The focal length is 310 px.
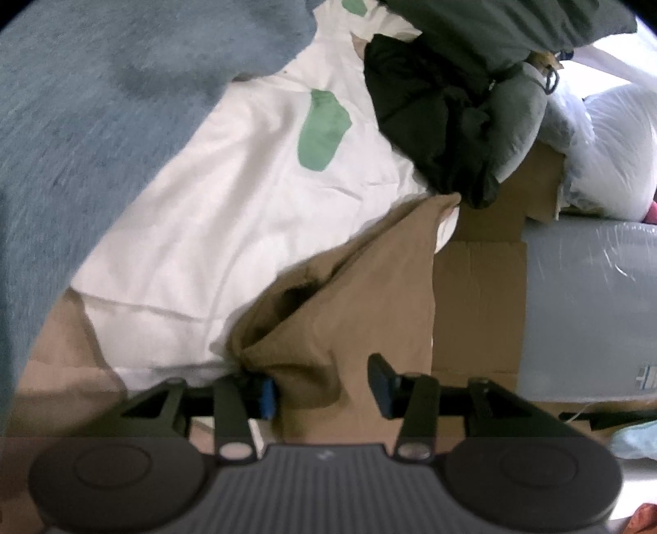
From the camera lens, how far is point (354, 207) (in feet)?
0.664

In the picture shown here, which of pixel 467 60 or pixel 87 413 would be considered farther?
pixel 467 60

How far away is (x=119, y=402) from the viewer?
7.6 cm

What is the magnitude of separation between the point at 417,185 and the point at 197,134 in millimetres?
276

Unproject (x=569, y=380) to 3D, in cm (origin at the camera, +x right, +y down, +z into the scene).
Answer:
(58.3, 22.4, 52.3)

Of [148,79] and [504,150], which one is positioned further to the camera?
[504,150]

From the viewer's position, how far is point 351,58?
0.697ft

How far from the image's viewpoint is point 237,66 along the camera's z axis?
3.47 inches

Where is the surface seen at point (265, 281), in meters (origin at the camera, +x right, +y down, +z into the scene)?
(-0.027, -0.002, 0.131)

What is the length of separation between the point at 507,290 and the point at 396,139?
1.596ft

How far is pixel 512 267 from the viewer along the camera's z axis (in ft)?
1.926

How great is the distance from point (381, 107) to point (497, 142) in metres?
0.222

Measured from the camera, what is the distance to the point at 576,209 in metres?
0.522

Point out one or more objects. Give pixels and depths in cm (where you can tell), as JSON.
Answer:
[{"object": "flattened brown cardboard", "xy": [476, 296], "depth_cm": 62.1}, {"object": "blue fuzzy blanket", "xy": [82, 123]}]

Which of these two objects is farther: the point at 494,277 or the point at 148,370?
the point at 494,277

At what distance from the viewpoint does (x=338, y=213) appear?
0.592ft

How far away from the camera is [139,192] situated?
0.249ft

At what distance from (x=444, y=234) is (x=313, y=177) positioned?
30.4cm
